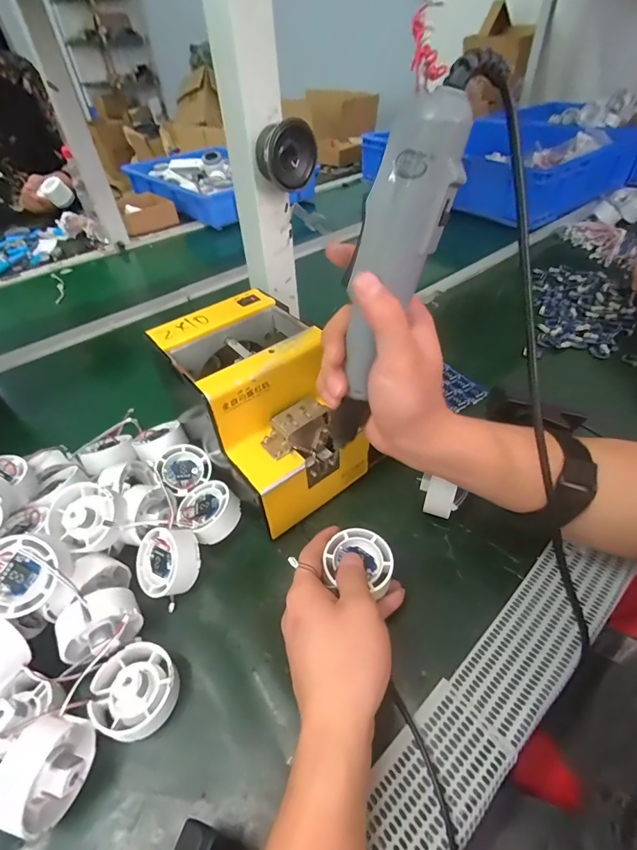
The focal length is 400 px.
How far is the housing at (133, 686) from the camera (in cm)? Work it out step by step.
Opposite edges: (133, 642), (133, 742)
True size ~ 7.0 cm
Size in pixels = 742 - 642 = 100 px
Distance = focal length * true size / size in pixels = 400 * 7.0 / 100 = 28.0 cm
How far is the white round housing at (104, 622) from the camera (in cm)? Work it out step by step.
Opposite edges: (56, 640), (139, 608)
True size ~ 6.6 cm
Size in pixels = sqrt((139 - 56)**2 + (640 - 608)**2) = 89 px
Distance = focal length * true size / size in pixels = 400 * 6.6 / 89 = 29.7 cm
